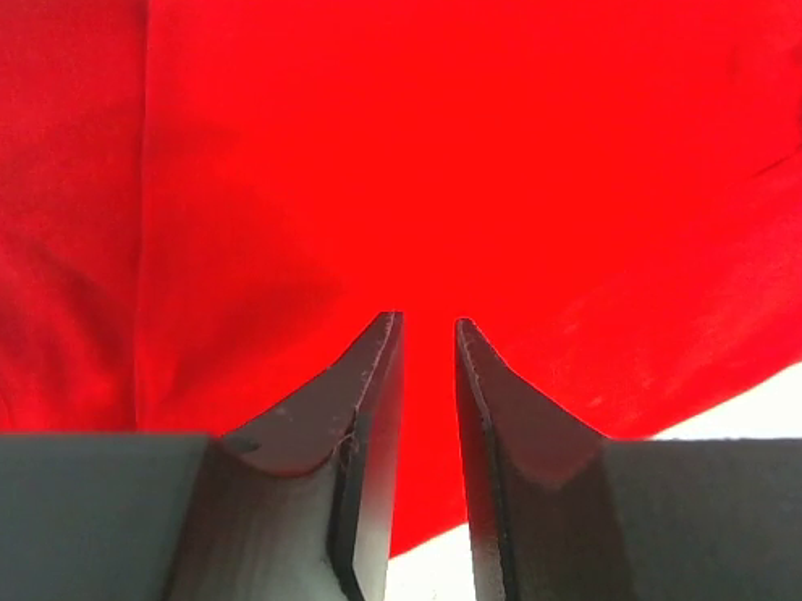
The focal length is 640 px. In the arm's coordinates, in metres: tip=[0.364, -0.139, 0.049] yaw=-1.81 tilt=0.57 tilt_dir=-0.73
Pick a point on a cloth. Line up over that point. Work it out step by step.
Cloth: at (460, 102)
Going straight down, the gripper lands at: (400, 288)
Error right in the image ≈ 0.017 m
Error up in the image ≈ 0.048 m
Image right, in the arm's axes = (cos(yaw), sin(yaw)) = (cos(-1.81), sin(-1.81)) = (-0.237, -0.972)
Image up, in the arm's axes = (-sin(yaw), cos(yaw)) = (0.972, -0.237)
Move = error right × image right + error up × image up = 0.017 × (-0.237, -0.972) + 0.048 × (0.972, -0.237) = (0.043, -0.028) m
Goal = tip + move = (0.364, -0.139) + (0.043, -0.028) = (0.407, -0.167) m
Distance to move = √(0.043² + (-0.028)²) = 0.051 m
Lined up before the move (within 0.02 m)? 0.051 ≥ 0.02, so no
